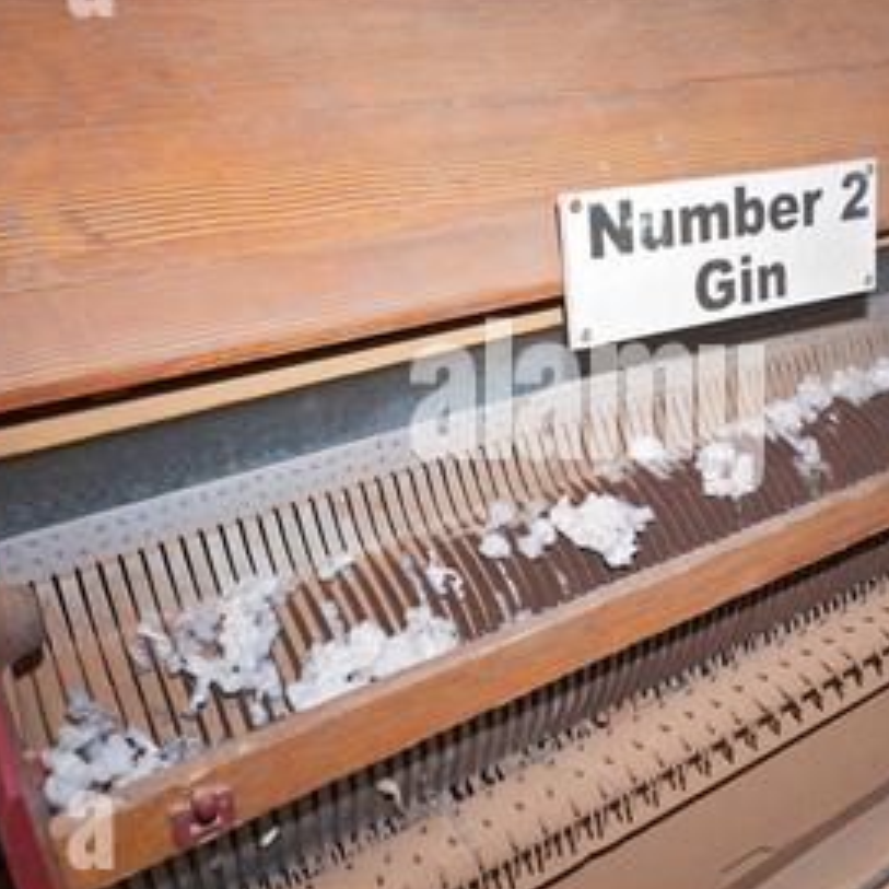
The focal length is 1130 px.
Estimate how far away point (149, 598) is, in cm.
133.3
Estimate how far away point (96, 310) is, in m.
1.148
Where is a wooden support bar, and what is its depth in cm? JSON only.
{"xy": [592, 624], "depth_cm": 130.1}
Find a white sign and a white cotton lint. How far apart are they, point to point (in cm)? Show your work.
White sign: at (716, 247), depth ≈ 142.6 cm
White cotton lint: at (369, 657), depth ≈ 128.2 cm
Difference in the image plane ≈ 64.0 cm
Depth difference = 142.6 - 128.2 = 14.4 cm
Total distance = sqrt(difference in the image plane^2 + depth difference^2) = sqrt(64.0^2 + 14.4^2) = 65.6 cm
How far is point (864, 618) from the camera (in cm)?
182.6
